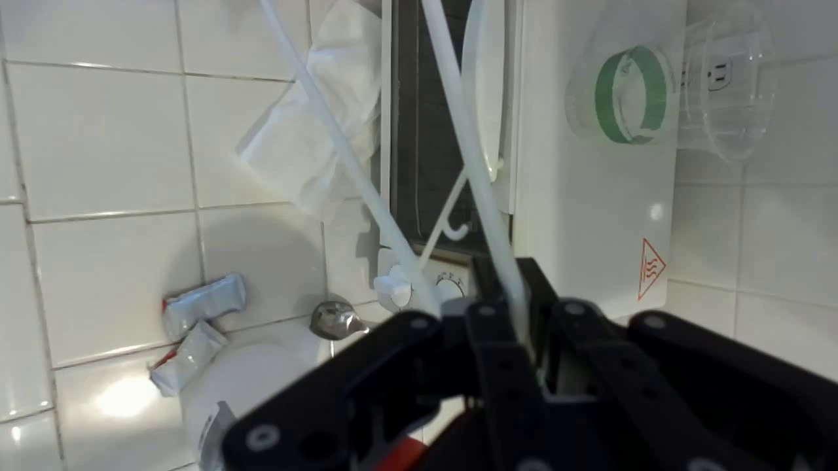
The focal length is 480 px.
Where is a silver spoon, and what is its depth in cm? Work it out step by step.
Position in the image: (334, 318)
Edge pixels: (327, 339), (353, 306)
Span in the image = sqrt((353 - 327)**2 + (339 - 306)**2) = 42 px
True span ~ 4.1 cm
Distance = focal length * true span / span in the image = 480 * 4.1 / 42 = 46.9 cm
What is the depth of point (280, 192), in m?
0.445
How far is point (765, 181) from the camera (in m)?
0.472
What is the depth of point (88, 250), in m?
0.367
